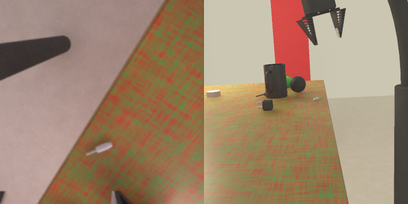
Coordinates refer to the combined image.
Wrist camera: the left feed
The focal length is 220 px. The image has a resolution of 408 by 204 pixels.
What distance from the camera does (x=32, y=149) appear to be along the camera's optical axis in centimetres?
140.0

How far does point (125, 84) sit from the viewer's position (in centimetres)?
29.1

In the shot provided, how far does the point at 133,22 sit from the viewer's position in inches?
44.28

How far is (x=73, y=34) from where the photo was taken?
1.160m

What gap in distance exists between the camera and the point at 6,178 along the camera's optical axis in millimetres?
1494

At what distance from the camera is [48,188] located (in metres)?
0.356

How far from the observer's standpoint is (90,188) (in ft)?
1.137

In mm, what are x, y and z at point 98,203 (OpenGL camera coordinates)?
(-7, -163, -354)

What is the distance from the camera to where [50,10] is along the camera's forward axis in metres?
1.131

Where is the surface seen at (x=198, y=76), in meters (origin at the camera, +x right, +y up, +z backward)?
(0.111, 0.030, -0.282)

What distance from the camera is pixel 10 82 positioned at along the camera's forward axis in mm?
1270
